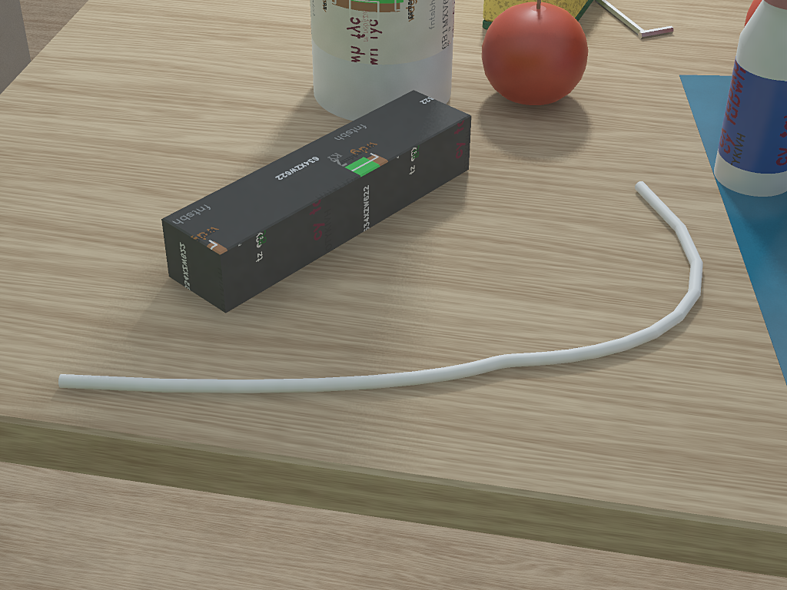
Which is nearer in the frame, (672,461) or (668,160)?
(672,461)

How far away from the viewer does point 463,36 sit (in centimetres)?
84.7

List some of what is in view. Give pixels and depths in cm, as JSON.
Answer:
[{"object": "hex key", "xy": [632, 24], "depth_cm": 85.3}]

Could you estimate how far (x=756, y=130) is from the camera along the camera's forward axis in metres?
0.664

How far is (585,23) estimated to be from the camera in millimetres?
865

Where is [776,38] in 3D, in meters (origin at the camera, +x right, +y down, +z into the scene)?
(0.198, -0.133, 0.635)

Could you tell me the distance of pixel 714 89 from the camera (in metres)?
0.787

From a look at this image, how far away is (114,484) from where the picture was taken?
5.603ft

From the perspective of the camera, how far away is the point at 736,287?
620 millimetres

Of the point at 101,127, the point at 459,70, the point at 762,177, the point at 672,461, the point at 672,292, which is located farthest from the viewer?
the point at 459,70

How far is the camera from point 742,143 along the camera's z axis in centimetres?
67.3

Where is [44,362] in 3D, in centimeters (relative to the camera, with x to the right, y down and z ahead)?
(-16.2, 3.1, 57.0)

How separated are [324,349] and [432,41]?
238 millimetres

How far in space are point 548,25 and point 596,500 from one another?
334mm

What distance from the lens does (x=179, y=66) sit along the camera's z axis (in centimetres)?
80.9

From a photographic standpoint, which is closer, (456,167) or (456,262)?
(456,262)

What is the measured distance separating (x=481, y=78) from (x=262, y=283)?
261mm

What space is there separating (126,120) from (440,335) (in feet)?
0.910
